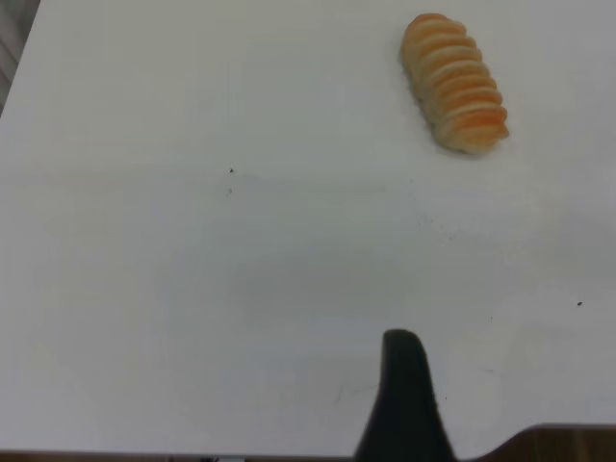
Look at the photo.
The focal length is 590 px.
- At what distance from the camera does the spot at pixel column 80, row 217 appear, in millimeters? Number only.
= 478
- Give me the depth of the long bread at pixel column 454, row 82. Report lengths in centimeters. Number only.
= 49.2
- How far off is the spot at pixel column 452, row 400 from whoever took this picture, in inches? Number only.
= 16.3
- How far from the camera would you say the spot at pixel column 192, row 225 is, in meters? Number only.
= 0.476
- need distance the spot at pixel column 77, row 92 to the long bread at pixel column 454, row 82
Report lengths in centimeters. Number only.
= 33.2
